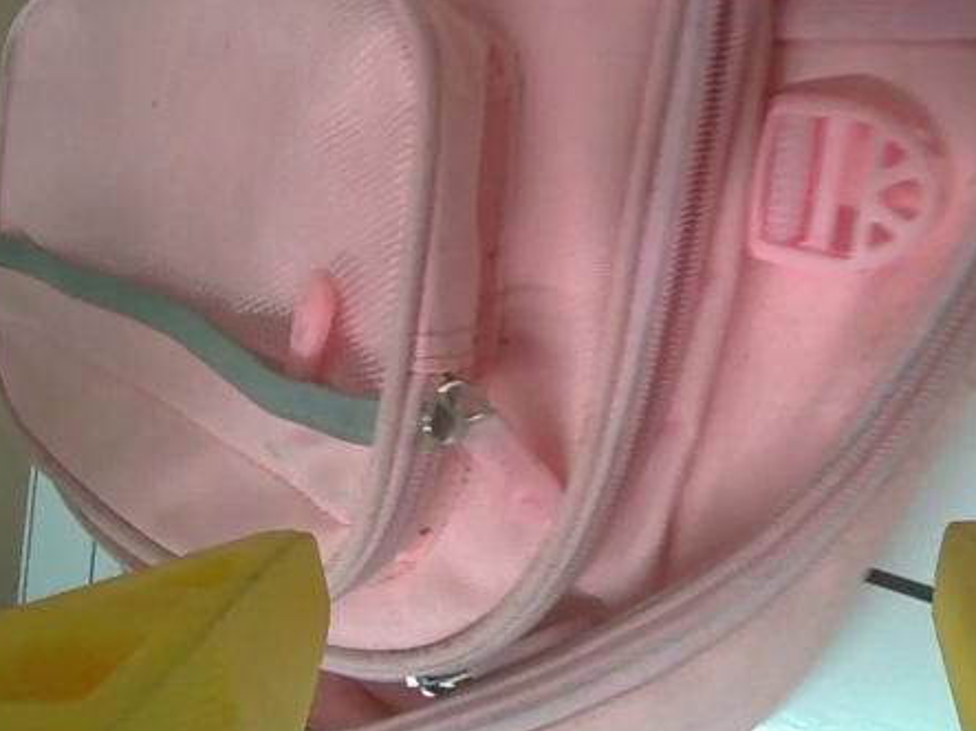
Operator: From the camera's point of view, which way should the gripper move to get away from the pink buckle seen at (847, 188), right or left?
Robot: left
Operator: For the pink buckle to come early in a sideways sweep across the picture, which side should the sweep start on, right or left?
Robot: right
